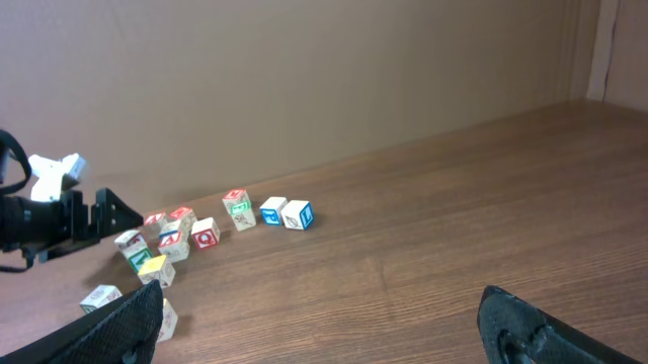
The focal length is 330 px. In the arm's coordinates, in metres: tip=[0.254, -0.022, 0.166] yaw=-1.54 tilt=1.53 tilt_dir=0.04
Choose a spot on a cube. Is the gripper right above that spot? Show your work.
Cube: pixel (298, 213)
Going straight down, the gripper lands: below the image
Error right in the image ≈ -0.070 m
Error up in the image ≈ 0.308 m
Image right, in the arm's axes = (cos(yaw), sin(yaw)) = (cos(-1.54), sin(-1.54)) = (0.031, -1.000)
Image up, in the arm's axes = (-sin(yaw), cos(yaw)) = (1.000, 0.031)
Move = error right × image right + error up × image up = -0.070 × (0.031, -1.000) + 0.308 × (1.000, 0.031) = (0.306, 0.080) m
Target = tip + move = (0.254, -0.022) + (0.306, 0.080) = (0.560, 0.058) m
Distance to move = √(0.306² + 0.080²) = 0.316 m
Lined up (within 0.02 m)? 0.316 ≥ 0.02, so no
